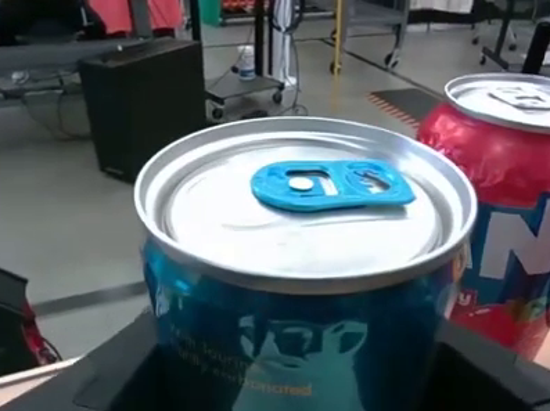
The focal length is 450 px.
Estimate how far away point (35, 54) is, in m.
2.351
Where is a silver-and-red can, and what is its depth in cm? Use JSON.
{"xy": [528, 129], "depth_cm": 12.5}
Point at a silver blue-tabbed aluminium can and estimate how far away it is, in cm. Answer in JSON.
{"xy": [306, 212], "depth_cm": 7.1}
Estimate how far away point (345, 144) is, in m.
0.088
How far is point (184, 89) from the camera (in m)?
2.261
